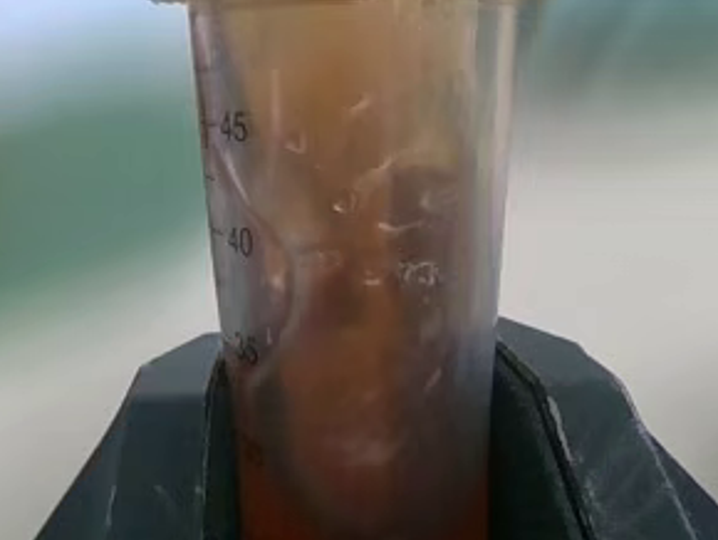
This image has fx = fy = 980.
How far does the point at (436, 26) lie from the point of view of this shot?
Maybe 2.8in.
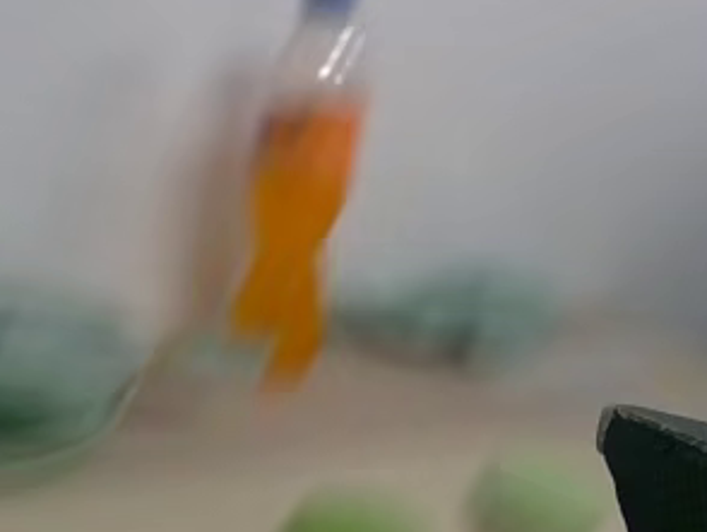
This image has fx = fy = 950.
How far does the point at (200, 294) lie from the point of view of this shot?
Maybe 26.5in.
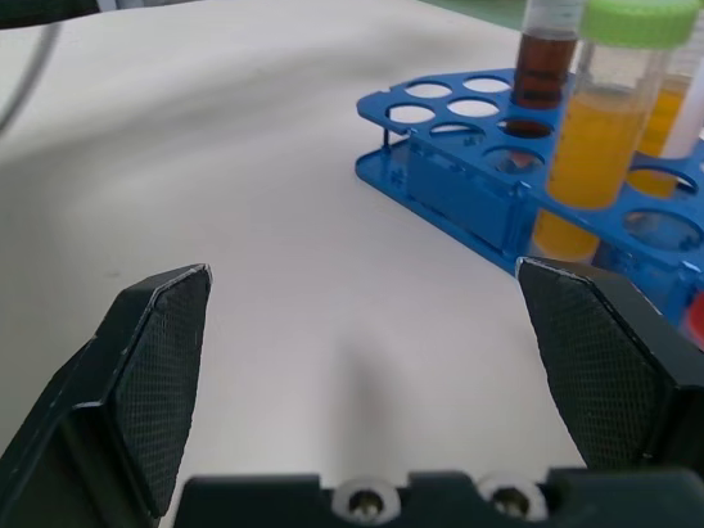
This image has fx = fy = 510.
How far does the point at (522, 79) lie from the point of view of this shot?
Maybe 11.1in.
